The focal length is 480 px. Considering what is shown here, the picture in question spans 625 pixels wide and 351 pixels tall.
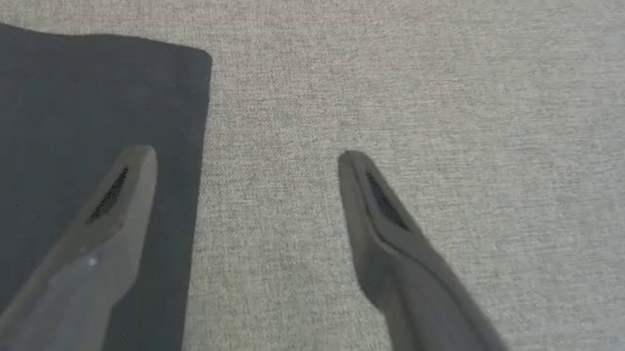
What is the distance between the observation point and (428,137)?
180 millimetres

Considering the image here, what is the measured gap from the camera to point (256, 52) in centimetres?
16.8

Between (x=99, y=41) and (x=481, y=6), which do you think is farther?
(x=481, y=6)

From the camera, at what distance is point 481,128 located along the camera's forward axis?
188 millimetres

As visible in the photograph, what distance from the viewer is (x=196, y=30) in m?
0.164

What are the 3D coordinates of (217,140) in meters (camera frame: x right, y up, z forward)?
(-0.032, 0.011, 0.157)

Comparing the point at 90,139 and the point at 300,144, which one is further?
the point at 300,144

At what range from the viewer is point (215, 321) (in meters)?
0.149

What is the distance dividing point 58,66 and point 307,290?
0.111 meters

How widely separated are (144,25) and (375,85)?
0.087 meters

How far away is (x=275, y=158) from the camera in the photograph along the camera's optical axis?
0.530 feet

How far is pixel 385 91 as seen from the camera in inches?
7.04

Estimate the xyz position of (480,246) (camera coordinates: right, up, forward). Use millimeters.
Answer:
(56, -24, 179)

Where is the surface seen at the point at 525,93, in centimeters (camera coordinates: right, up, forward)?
(8.1, 3.2, 19.7)

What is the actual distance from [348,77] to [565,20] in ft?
0.343

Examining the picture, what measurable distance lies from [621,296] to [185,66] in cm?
17.5

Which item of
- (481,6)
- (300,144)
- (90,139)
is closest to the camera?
(90,139)

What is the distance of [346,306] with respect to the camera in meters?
0.161

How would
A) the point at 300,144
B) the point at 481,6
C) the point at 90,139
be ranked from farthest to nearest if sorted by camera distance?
the point at 481,6 > the point at 300,144 > the point at 90,139

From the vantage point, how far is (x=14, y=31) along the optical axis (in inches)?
5.70

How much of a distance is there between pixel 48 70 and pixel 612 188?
0.211m

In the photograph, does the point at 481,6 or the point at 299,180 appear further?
the point at 481,6
